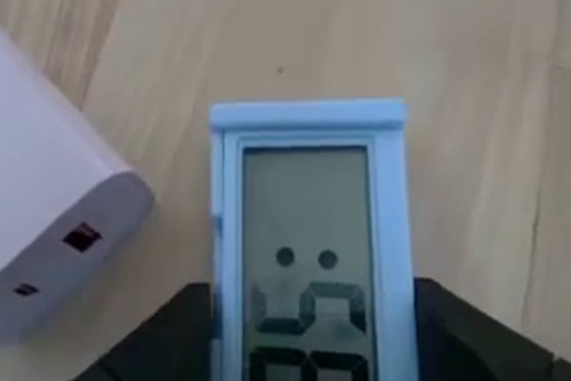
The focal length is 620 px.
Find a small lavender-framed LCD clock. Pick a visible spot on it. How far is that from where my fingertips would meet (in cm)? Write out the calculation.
Where the fingertips would meet: pixel (317, 313), depth: about 10.9 cm
Small lavender-framed LCD clock: pixel (317, 361), depth: about 9.6 cm
Ahead = object depth - fingertip depth = 9.6 - 10.9 = -1.3 cm
Right of the fingertips: about -0.1 cm
Down from the fingertips: about 0.5 cm
Distance = sqrt(ahead^2 + right^2 + down^2) = sqrt((-1.3)^2 + (-0.1)^2 + 0.5^2) = 1.4 cm
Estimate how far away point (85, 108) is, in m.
0.129
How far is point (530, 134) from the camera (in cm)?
11.8
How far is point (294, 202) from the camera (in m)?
0.103
